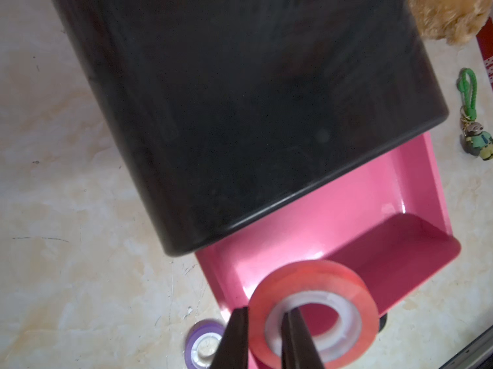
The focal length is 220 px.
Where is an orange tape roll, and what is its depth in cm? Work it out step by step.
Pixel: (310, 283)
Endpoints: (248, 315), (378, 314)
Apparent span = √((378 - 248)² + (315 - 314)²) = 130 px
True span ≈ 5.2 cm
Distance from the camera = focal length · true span / apparent span = 220 · 5.2 / 130 = 8.8 cm
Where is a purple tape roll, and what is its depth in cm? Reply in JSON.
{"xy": [207, 329], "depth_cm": 25.6}
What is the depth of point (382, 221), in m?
0.181
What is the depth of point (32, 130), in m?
0.230
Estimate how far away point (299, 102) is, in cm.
10.5
